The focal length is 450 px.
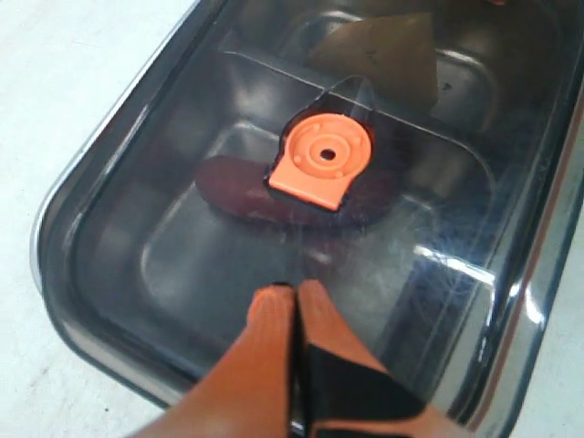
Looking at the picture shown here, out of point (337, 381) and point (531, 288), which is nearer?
point (337, 381)

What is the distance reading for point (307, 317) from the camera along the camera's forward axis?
9.6 cm

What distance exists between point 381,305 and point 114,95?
0.615 feet

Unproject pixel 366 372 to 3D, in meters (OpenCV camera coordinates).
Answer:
(0.013, 0.029, 0.076)

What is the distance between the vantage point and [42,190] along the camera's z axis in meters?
0.24

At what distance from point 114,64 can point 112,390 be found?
0.590 feet

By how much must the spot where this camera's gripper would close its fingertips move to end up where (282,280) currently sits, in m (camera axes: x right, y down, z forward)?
(-0.006, 0.006, 0.087)

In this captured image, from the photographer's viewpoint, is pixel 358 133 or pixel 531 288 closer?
pixel 531 288

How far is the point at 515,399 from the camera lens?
12.2cm

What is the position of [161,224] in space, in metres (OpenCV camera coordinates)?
(-0.063, 0.012, 0.219)

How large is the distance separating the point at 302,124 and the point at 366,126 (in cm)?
2.4

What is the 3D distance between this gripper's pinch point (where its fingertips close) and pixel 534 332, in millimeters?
68

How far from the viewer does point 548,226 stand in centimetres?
14.0

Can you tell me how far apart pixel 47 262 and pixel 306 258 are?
0.344 ft

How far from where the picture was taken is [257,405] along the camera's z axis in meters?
0.07

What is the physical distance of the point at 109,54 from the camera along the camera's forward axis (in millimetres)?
272

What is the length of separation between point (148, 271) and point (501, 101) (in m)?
0.20

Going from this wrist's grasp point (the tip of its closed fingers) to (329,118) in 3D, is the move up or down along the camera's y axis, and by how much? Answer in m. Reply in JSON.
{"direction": "up", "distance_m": 0.061}

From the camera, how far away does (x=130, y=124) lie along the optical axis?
180 millimetres

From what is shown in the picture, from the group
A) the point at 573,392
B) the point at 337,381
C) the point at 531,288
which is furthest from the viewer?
the point at 573,392

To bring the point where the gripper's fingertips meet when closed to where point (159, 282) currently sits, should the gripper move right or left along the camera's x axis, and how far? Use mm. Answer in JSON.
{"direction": "left", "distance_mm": 63}

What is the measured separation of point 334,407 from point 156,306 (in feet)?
0.52

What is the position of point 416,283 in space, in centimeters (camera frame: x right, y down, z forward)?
(5.5, 3.7, 19.8)

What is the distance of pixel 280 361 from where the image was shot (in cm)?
8.0

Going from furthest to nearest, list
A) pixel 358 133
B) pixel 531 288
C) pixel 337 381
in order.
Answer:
pixel 358 133
pixel 531 288
pixel 337 381

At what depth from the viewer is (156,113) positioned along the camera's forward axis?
0.623 feet
